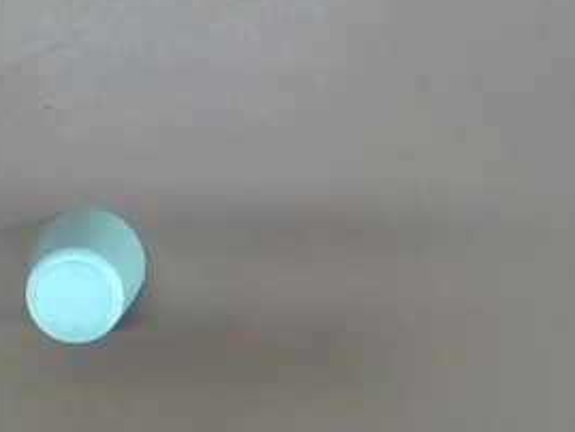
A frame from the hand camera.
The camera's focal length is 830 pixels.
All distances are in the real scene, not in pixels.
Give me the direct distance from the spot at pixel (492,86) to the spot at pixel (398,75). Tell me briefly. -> About 0.061 metres, straight-line.
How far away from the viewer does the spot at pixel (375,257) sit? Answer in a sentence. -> The camera is 0.563 metres from the spot at pixel (375,257).
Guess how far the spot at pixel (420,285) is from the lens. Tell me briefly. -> Close to 0.570 metres.
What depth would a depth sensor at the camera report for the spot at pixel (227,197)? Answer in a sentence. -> The camera is 0.543 metres from the spot at pixel (227,197).
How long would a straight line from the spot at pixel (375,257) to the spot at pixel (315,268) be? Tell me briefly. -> Close to 0.040 metres.
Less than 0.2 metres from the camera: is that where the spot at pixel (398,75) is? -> No
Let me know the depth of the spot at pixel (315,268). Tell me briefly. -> Maybe 0.559 metres.
